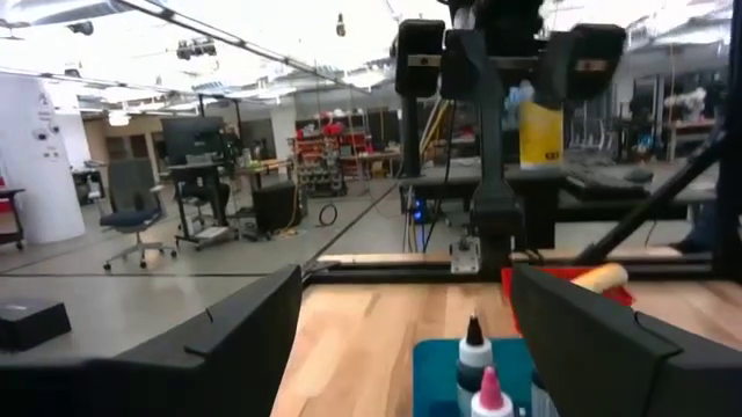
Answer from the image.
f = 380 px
> From the wrist cam's point of view, where is the pink cap near (490, 394) relative to the gripper's aim, horizontally and vertically in cm? Answer in a sentence.
To line the gripper up with the pink cap near (490, 394), it should move 6.5 centimeters right and 14.0 centimeters down.
> what correction lines the end effector up with the small labelled bottle near (475, 345)? horizontal and vertical
(in cm) Answer in a sentence.
Centering the claw on the small labelled bottle near (475, 345) means moving it 7.5 centimeters right and 15.9 centimeters down.
> Advance the TCP 30 centimeters along its approach direction: would it remain short of the small labelled bottle near (475, 345)? Reply YES or NO.
NO
